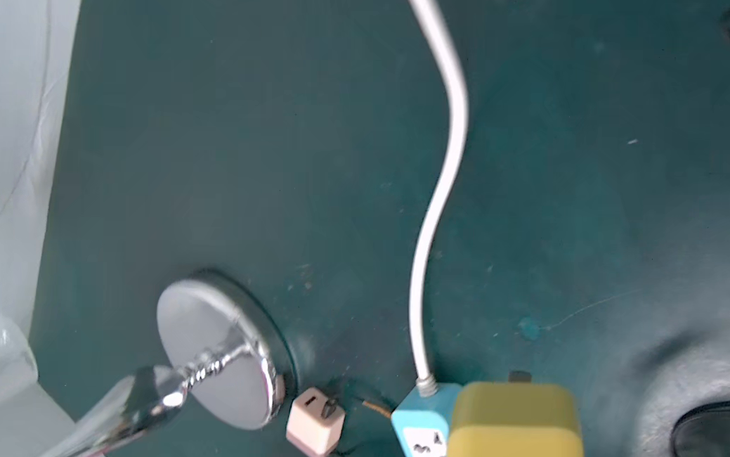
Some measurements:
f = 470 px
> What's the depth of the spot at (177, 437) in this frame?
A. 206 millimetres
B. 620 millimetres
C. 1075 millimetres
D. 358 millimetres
B. 620 millimetres
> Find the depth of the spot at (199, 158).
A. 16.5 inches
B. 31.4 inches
A. 16.5 inches
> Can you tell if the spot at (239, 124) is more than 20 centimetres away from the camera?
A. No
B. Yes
B. Yes
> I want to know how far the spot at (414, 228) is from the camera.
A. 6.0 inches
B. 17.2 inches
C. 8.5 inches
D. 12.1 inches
D. 12.1 inches
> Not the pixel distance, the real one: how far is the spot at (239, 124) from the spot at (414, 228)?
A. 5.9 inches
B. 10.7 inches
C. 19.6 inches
A. 5.9 inches
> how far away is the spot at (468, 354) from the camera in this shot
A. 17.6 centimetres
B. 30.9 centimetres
B. 30.9 centimetres
